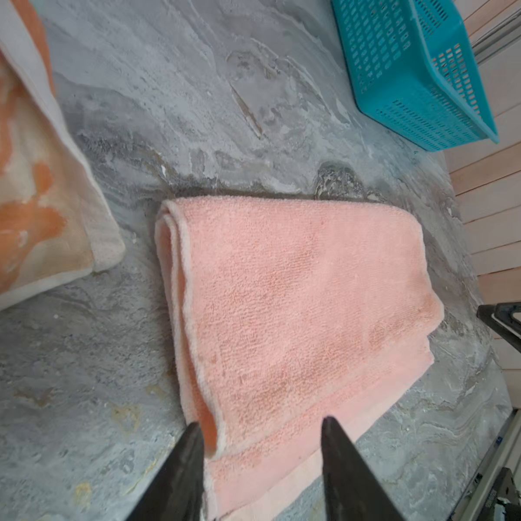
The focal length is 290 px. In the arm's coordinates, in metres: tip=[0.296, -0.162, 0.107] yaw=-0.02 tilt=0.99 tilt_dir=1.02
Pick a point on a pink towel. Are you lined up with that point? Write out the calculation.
Pink towel: at (304, 302)
Where the gripper would land, going straight down: (154, 412)
Offset right in the picture ≈ 0.110 m
Offset up in the picture ≈ 0.071 m
Picture right, in the arm's axes = (cos(yaw), sin(yaw)) = (cos(-0.02), sin(-0.02)) = (1.000, -0.020)
Picture up, in the arm's axes = (-sin(yaw), cos(yaw)) = (0.020, 1.000)
Move = offset right × picture right + offset up × picture up = 0.110 × (1.000, -0.020) + 0.071 × (0.020, 1.000) = (0.111, 0.069) m
Target = tip + move = (0.296, -0.162) + (0.111, 0.069) = (0.407, -0.093) m
Length of the move = √(0.111² + 0.069²) = 0.131 m
Lined up (within 0.02 m)? 0.131 ≥ 0.02, so no
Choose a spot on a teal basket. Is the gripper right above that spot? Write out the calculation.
Teal basket: at (411, 62)
Where the gripper would land, going straight down: (154, 412)
Offset right in the picture ≈ 0.226 m
Offset up in the picture ≈ 0.340 m
Picture right, in the arm's axes = (cos(yaw), sin(yaw)) = (cos(-0.02), sin(-0.02)) = (1.000, -0.020)
Picture up, in the arm's axes = (-sin(yaw), cos(yaw)) = (0.020, 1.000)
Move = offset right × picture right + offset up × picture up = 0.226 × (1.000, -0.020) + 0.340 × (0.020, 1.000) = (0.233, 0.335) m
Target = tip + move = (0.296, -0.162) + (0.233, 0.335) = (0.529, 0.173) m
Length of the move = √(0.233² + 0.335²) = 0.408 m
Lined up (within 0.02 m)? 0.408 ≥ 0.02, so no
